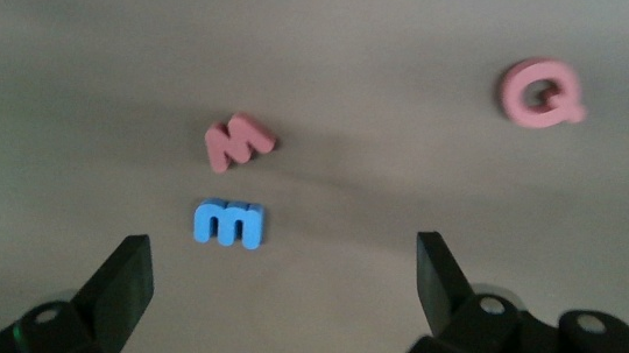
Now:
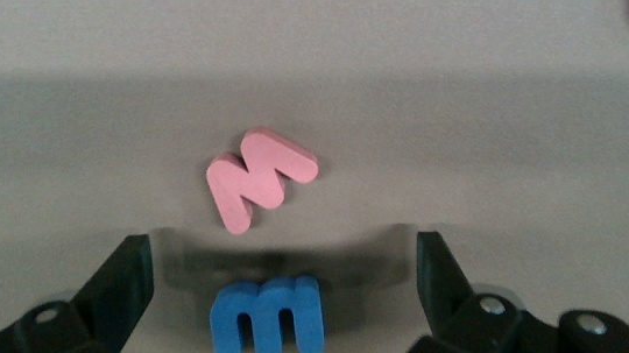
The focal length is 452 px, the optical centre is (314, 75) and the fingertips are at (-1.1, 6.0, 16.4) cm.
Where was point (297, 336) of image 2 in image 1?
[244, 236]
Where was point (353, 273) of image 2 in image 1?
[286, 207]
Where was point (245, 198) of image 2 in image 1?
[226, 154]
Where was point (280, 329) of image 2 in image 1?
[234, 231]
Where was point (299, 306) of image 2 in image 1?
[248, 220]
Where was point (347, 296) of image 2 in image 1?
[280, 219]
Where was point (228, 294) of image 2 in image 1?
[207, 204]
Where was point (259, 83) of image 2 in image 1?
[246, 86]
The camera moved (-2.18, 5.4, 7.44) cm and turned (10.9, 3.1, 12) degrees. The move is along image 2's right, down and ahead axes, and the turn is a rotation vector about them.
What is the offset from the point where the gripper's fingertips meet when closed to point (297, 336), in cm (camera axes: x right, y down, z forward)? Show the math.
In image 1: (244, 236)
Lens distortion: small
Without the rotation = (244, 236) rotated by (-10.9, -3.1, -12) degrees = (259, 358)
Parallax in x = 259 - 297 = -38 px
Pixels from centre = 259 - 314 = -55 px
Depth = (focal length · move right - pixels from centre · move ahead) / parallax = (452 · (-2.18) - (-55) · 7.44) / (-38) = (-985.36 - (-409.2)) / (-38) = -576.16 / (-38) = 15.2 cm
Right of the camera = (x - centre x) · depth / focal length = (297 - 314) · 15.2 / 452 = -0.6 cm
Down from the camera = (y - centre y) · depth / focal length = (336 - 75) · 15.2 / 452 = 8.8 cm
Offset = (right, down, depth) - fingertips = (-0.6, 8.8, 15.2) - (-1.1, 6.0, 16.4) = (0.5, 2.8, -1.2) cm
Would the fingertips close on that exact spot? no
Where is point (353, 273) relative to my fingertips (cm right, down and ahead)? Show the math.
In image 1: (286, 207)
Lens distortion: small
Without the rotation = (286, 207) rotated by (-10.9, -3.1, -12) degrees = (298, 313)
Parallax in x = 298 - 353 = -55 px
Pixels from centre = 298 - 314 = -16 px
Depth = (focal length · move right - pixels from centre · move ahead) / parallax = (452 · (-2.18) - (-16) · 7.44) / (-55) = (-985.36 - (-119.04)) / (-55) = -866.32 / (-55) = 15.8 cm
Right of the camera = (x - centre x) · depth / focal length = (353 - 314) · 15.8 / 452 = 1.4 cm
Down from the camera = (y - centre y) · depth / focal length = (273 - 75) · 15.8 / 452 = 6.9 cm
Offset = (right, down, depth) - fingertips = (1.4, 6.9, 15.8) - (-1.1, 6.0, 16.4) = (2.5, 0.9, -0.6) cm
Would the fingertips close on that exact spot? maybe
